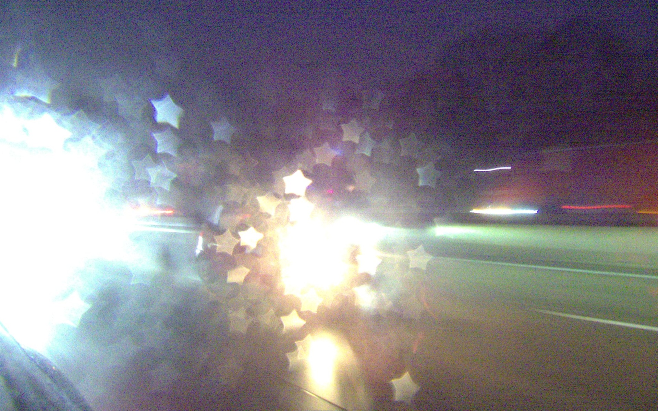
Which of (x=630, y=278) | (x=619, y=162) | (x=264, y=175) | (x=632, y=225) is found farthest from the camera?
(x=264, y=175)

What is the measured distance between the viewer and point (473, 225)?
34.6 feet

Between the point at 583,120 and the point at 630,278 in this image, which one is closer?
the point at 630,278

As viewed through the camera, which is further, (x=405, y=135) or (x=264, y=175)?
(x=264, y=175)

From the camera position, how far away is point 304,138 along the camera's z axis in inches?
2569

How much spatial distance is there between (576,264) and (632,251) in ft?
3.74

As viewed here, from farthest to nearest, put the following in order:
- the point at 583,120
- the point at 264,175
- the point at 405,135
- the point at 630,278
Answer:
the point at 264,175 → the point at 405,135 → the point at 583,120 → the point at 630,278

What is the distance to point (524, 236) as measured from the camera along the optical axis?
9557 millimetres

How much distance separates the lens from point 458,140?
54.0 metres

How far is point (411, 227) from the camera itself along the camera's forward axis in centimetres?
1188

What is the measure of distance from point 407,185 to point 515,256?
37.6 m

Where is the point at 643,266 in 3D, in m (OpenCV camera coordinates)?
(7.30, 1.38, 7.82)

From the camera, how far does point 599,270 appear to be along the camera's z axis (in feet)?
24.6

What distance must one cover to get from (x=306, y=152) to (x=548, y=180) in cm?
4870

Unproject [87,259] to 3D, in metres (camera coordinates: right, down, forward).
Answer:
(-7.17, 1.63, 10.36)

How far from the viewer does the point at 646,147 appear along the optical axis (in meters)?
16.7

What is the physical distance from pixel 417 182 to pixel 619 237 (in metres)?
37.0

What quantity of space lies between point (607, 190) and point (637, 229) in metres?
12.1

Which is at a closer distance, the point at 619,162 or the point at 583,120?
the point at 619,162

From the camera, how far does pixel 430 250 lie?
11.1 meters

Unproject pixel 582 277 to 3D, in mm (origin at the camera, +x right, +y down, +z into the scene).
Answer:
(5193, 1425, 6861)

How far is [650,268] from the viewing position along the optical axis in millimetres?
7712

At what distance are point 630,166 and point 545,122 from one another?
110 ft
